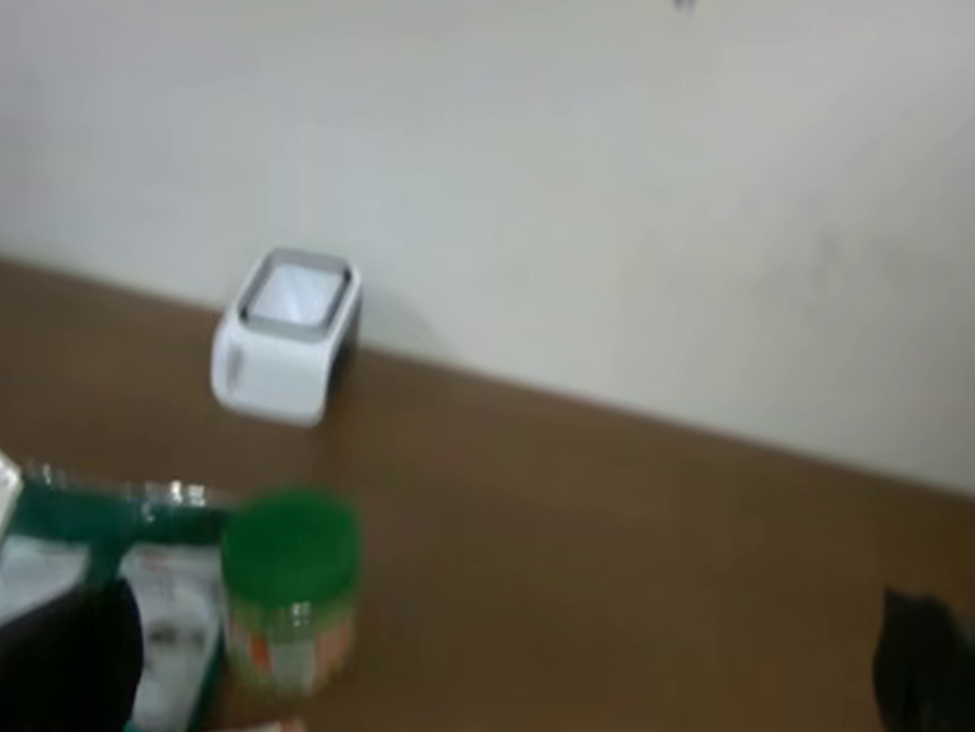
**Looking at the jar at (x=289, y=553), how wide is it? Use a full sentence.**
Side to side, the width of the jar at (x=289, y=553) is about 6 centimetres.

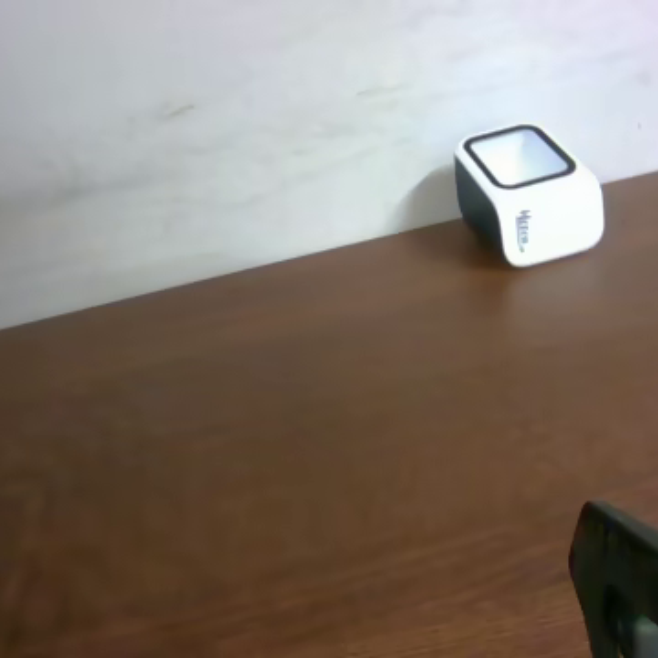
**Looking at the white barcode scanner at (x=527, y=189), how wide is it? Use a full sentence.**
Side to side, the width of the white barcode scanner at (x=527, y=189) is about 11 centimetres.

